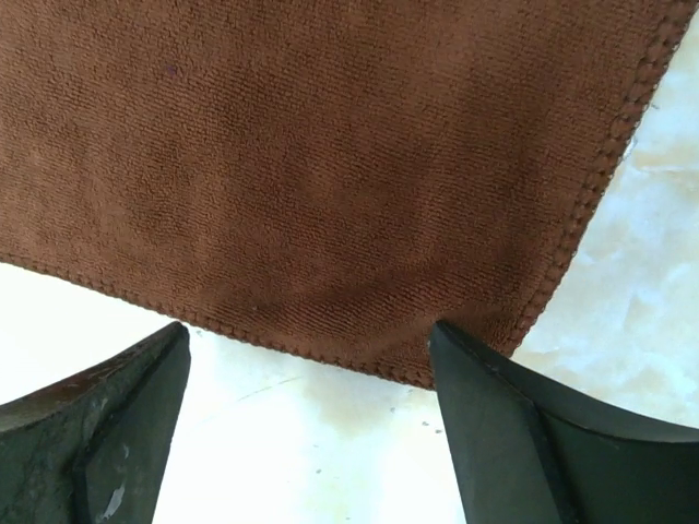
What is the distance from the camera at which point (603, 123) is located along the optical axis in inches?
4.92

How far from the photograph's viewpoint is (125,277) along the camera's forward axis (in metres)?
0.156

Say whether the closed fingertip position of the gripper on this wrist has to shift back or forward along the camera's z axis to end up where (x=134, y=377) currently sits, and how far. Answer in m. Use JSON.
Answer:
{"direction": "back", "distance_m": 0.047}

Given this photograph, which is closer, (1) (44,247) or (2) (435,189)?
(2) (435,189)

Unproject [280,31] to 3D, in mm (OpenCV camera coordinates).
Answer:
(-18, -61, 124)

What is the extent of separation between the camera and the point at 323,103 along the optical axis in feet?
0.422

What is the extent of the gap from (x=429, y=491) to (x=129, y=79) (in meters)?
0.176

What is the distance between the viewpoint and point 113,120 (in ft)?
0.452

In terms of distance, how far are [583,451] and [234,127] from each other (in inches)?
4.47

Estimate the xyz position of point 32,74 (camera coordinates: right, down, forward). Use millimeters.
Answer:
(-95, -56, 135)

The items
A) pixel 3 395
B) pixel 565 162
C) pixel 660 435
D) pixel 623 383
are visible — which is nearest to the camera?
pixel 660 435

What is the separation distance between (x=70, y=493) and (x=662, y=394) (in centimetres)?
16.6

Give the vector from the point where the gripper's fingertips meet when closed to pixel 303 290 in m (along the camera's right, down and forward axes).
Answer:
(-0.003, -0.012, 0.001)

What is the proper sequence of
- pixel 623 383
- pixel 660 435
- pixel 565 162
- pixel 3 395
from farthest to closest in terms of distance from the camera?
pixel 3 395 → pixel 623 383 → pixel 565 162 → pixel 660 435

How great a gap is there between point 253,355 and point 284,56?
0.098m

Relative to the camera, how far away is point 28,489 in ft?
0.207

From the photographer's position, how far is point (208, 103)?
0.132 metres

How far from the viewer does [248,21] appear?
4.85 inches

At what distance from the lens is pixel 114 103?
0.136 m

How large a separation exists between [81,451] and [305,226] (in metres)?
0.083

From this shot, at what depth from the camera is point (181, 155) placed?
13.9 centimetres

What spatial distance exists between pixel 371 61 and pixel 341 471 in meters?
0.145

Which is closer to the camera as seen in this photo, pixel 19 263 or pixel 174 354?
pixel 174 354

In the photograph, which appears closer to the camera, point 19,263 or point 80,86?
point 80,86

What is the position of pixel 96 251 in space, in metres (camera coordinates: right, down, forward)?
(-0.085, -0.004, 0.155)

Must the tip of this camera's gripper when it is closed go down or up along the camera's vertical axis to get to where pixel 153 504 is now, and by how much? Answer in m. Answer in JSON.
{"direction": "down", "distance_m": 0.039}

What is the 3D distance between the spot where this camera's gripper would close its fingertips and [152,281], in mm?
57
